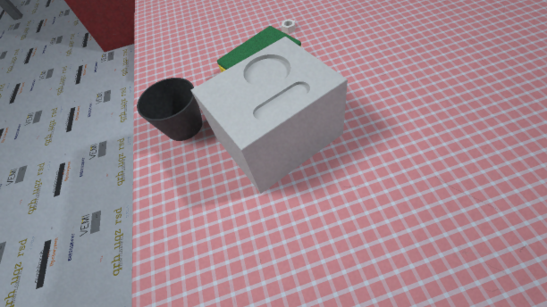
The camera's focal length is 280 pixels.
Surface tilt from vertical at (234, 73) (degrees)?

90

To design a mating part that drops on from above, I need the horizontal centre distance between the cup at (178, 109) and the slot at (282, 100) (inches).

5.4

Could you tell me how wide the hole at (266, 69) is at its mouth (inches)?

1.8

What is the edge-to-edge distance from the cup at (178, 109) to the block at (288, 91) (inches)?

0.7

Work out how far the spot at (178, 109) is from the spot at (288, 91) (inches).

6.5

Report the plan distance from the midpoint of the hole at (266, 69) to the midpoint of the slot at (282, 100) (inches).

1.7

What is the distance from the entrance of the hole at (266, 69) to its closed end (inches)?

0.2

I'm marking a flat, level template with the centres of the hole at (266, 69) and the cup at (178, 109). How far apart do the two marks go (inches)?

4.5

